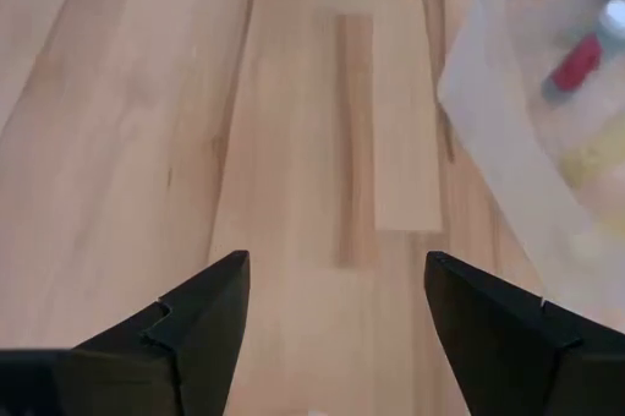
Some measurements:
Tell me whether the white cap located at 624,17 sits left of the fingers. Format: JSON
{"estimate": false}
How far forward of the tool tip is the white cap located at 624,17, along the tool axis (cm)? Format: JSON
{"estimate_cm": 16.0}
